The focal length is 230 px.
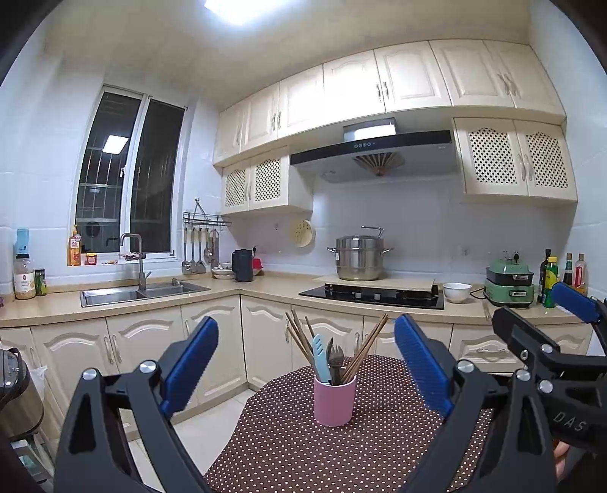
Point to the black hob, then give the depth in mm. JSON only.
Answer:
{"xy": [373, 294], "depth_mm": 1132}

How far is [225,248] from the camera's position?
2.04 m

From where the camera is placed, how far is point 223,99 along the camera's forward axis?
5.530 ft

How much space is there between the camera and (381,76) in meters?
1.02

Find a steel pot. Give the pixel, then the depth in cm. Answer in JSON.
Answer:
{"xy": [358, 258], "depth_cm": 124.8}

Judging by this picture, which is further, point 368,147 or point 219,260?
point 219,260

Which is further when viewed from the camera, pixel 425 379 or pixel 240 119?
pixel 240 119

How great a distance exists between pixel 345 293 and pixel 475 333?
728mm

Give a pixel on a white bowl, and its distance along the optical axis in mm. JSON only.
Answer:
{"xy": [457, 292], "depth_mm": 925}

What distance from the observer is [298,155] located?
127.5 cm

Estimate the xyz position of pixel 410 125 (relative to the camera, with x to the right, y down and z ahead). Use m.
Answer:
(0.609, -0.744, 1.112)

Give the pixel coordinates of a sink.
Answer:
(142, 292)

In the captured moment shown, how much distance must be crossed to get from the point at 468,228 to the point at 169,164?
7.400ft

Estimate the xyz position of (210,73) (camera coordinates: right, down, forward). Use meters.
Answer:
(-0.744, -1.413, 1.315)

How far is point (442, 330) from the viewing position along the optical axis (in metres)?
0.81

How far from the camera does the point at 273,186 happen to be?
5.337ft

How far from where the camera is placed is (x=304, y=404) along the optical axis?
0.46 m

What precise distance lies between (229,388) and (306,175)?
5.434ft

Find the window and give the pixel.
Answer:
[129,182]

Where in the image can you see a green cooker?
[510,282]

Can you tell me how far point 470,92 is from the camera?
75.8 centimetres

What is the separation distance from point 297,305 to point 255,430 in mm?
864
